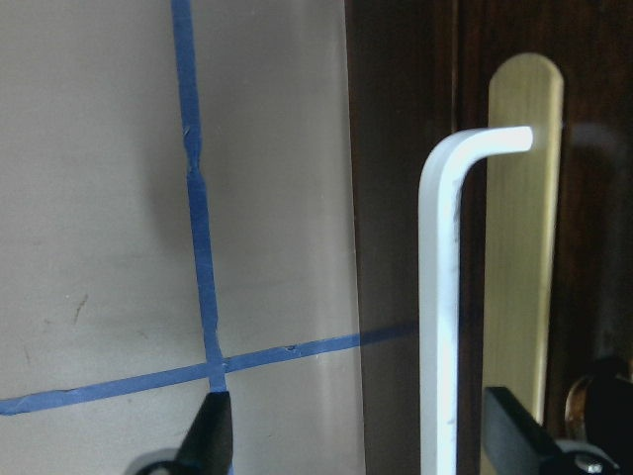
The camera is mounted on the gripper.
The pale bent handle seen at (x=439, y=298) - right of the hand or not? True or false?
true
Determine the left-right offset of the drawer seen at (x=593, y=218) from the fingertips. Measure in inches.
2.5 in right, roughly.
